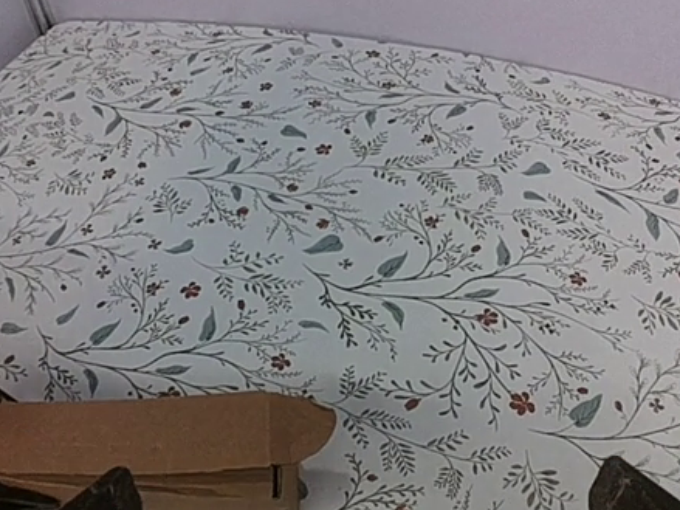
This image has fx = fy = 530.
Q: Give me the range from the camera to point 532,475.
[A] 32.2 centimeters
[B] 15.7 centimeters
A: [A]
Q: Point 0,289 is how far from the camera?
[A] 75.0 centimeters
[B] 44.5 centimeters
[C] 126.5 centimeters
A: [B]
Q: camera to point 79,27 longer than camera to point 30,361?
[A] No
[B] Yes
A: [B]
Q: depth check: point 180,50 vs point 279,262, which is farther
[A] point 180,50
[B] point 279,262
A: [A]
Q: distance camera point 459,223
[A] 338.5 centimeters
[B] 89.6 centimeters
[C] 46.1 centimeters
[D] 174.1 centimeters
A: [C]
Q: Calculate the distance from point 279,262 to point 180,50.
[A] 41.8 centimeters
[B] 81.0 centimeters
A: [A]
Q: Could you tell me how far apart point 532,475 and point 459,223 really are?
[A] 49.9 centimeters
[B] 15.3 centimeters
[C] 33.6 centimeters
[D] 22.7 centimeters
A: [D]
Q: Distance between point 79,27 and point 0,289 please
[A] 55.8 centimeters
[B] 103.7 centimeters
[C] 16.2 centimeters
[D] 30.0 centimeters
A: [A]
